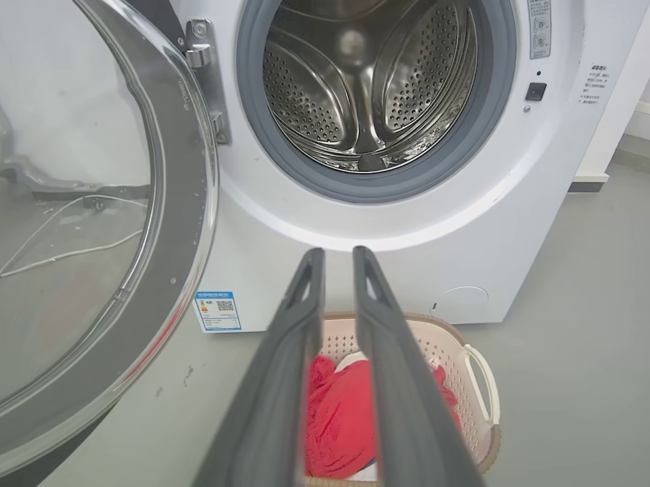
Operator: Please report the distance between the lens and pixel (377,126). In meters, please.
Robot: Approximately 0.809m.
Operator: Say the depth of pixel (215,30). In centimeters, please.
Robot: I'd say 36.4cm.
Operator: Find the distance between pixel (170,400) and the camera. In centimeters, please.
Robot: I'd estimate 58.8cm.
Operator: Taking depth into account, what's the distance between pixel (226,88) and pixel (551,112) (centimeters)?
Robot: 41.6cm or so.
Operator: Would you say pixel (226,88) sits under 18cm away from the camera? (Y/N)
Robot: N
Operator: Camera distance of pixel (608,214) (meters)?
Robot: Around 1.005m.
